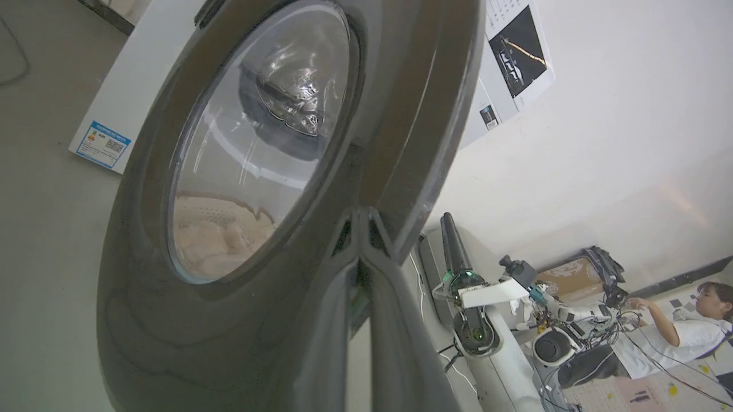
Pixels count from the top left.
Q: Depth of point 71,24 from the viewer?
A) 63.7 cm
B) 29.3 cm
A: A
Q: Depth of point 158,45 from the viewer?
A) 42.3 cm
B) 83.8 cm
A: A
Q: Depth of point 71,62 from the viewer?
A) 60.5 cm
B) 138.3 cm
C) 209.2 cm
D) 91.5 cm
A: A
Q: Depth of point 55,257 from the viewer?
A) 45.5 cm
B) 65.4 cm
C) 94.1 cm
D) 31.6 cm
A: A
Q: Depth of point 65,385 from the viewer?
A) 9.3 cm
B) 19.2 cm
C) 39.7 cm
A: C
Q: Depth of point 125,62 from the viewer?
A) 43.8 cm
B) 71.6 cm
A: A
